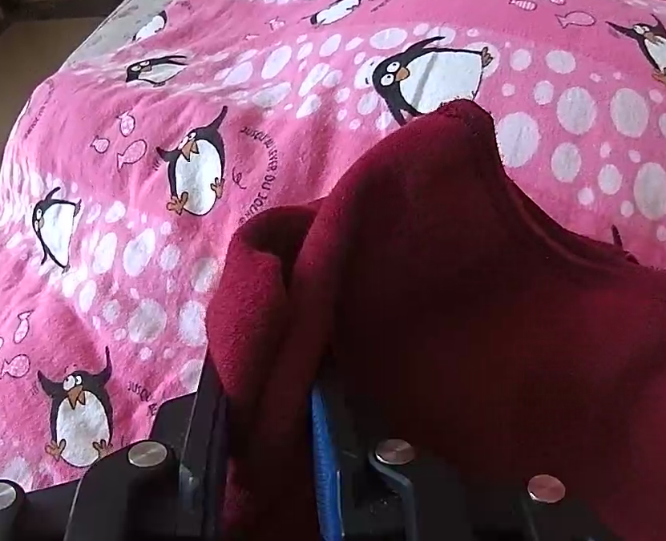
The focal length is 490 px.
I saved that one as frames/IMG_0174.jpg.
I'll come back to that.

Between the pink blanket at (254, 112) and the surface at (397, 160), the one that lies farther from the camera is the pink blanket at (254, 112).
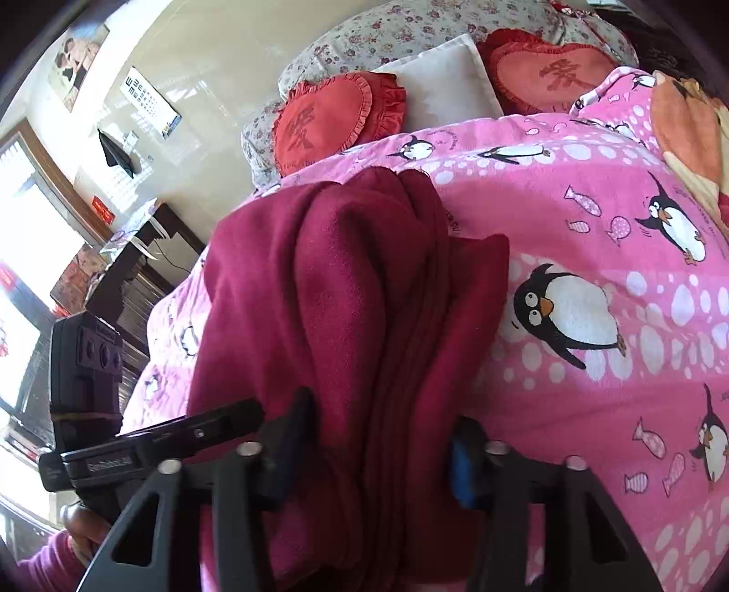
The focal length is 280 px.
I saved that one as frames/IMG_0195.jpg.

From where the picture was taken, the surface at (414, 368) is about 9.7 cm away.
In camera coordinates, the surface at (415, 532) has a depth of 8.2 cm.
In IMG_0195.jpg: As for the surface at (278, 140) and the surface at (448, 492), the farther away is the surface at (278, 140).
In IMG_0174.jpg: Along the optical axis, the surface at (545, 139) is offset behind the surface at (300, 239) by 5.9 cm.
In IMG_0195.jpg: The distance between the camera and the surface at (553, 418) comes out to 9.0 cm.
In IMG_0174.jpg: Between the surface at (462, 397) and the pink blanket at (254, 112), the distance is 16.9 cm.
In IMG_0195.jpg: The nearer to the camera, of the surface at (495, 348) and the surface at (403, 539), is the surface at (403, 539).
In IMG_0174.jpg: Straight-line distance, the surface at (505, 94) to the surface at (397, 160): 10.4 cm.
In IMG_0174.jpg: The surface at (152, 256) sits 22.0 cm from the camera.
